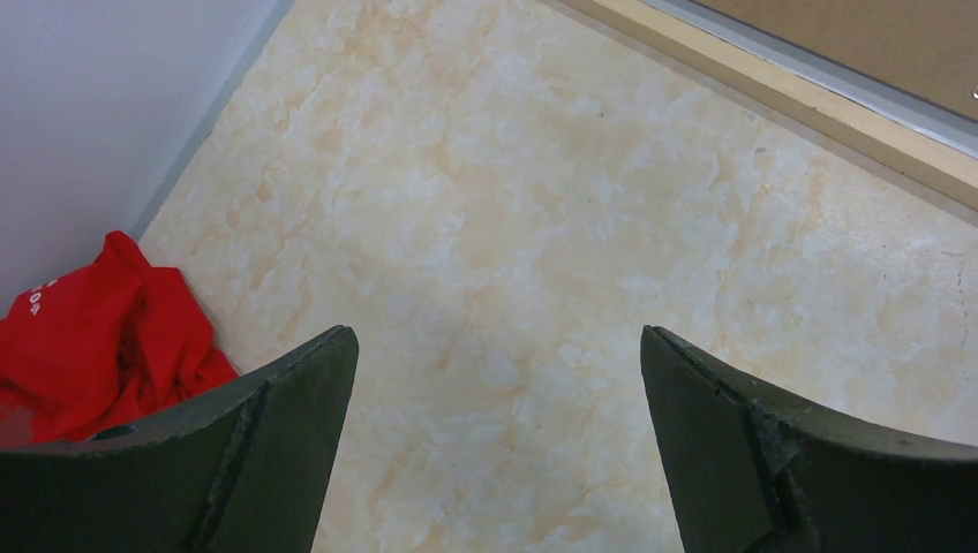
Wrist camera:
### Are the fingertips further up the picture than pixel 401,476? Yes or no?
Yes

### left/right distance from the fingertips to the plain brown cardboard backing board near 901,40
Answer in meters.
Right by 0.257 meters

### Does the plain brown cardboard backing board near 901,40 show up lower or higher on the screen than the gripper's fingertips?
Higher

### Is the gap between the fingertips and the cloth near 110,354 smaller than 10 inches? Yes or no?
No

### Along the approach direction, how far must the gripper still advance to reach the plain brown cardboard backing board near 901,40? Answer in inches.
9.3 inches

